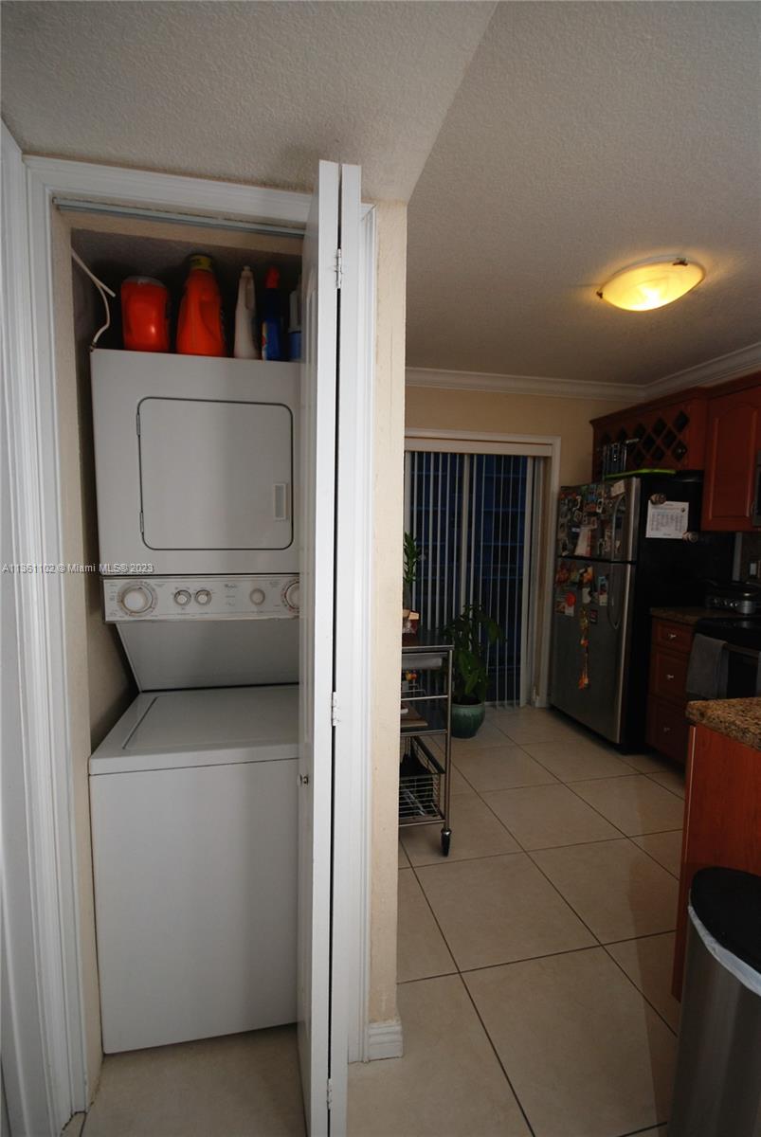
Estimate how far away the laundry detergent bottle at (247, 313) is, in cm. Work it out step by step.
Opposite edges: (245, 266), (245, 360)
Physical span ≈ 25.6 cm
Apparent span = 360 - 266 = 94 px
Focal length ≈ 470 px
Depth = focal length × physical span / apparent span = 470 × 25.6 / 94 = 128.0 cm
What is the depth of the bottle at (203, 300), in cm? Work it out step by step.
Opposite edges: (201, 255), (200, 356)
Physical span ≈ 27.5 cm
Apparent span = √((201 - 200)² + (356 - 255)²) = 101 px
Depth = focal length × physical span / apparent span = 470 × 27.5 / 101 = 128.0 cm
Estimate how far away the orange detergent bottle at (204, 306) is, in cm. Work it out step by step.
Opposite edges: (201, 255), (200, 356)
Physical span ≈ 27.5 cm
Apparent span = √((201 - 200)² + (356 - 255)²) = 101 px
Depth = focal length × physical span / apparent span = 470 × 27.5 / 101 = 128.0 cm
